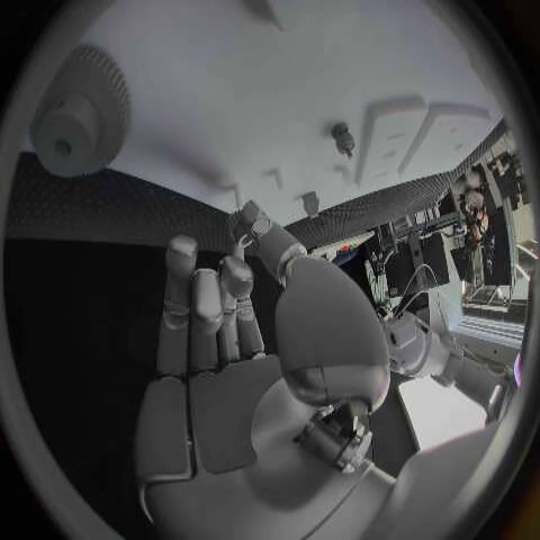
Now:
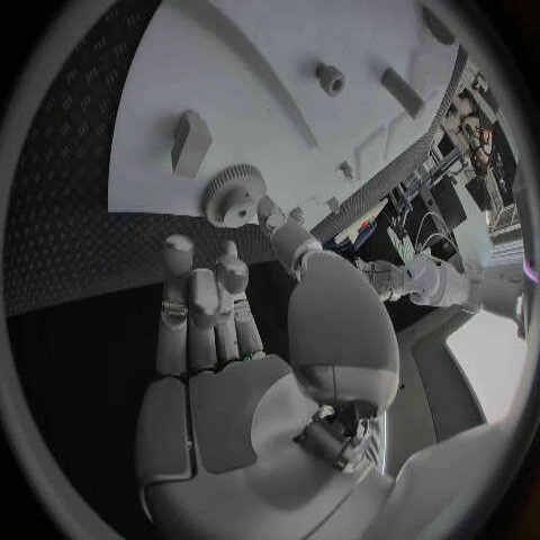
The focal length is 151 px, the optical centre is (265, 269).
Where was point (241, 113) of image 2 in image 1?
out of view
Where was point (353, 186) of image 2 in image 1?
[346, 187]
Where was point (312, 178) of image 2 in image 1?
[268, 122]
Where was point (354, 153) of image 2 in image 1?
[363, 119]
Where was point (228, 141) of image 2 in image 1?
out of view
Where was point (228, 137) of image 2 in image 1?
out of view
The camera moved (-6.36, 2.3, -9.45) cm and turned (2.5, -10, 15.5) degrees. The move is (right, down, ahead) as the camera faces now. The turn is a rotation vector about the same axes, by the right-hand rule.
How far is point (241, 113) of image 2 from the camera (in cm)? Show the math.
In image 1: out of view, so can't triangulate
Depth by eye ≈ 7.4 cm
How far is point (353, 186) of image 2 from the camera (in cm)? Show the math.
In image 1: (346, 187)
Lens distortion: too large to triangulate
Depth by eye ≈ 26.6 cm
